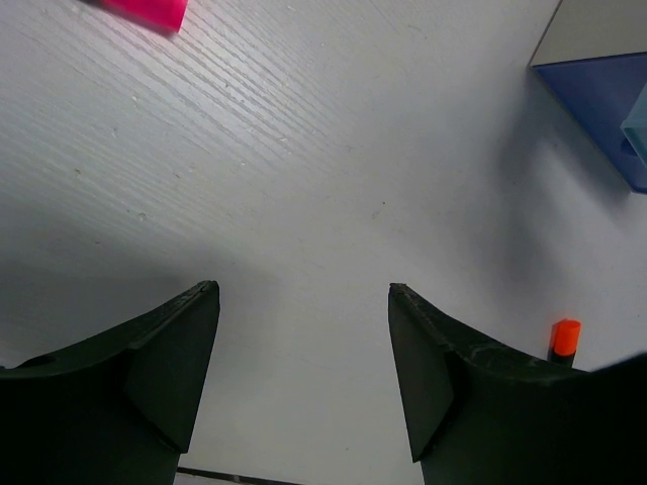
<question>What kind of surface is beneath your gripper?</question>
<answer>A pale, whitish wood-grained surface</answer>
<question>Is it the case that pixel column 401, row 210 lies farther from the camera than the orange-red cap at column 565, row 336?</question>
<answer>No</answer>
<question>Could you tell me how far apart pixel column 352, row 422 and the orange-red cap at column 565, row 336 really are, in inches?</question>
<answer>10.1</answer>
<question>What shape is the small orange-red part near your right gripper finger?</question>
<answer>Roughly cylindrical</answer>
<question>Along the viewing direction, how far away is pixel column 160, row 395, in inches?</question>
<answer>3.8</answer>
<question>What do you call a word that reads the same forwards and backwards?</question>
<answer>A word that reads the same in both directions is called a palindrome.</answer>
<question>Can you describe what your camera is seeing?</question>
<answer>Two dark gripper fingers reach over a pale wood-grained surface, with a bright pink object at the top left, a blue and whitish box-like object at the top right, and a small black item with an orange-red end at the lower right.</answer>
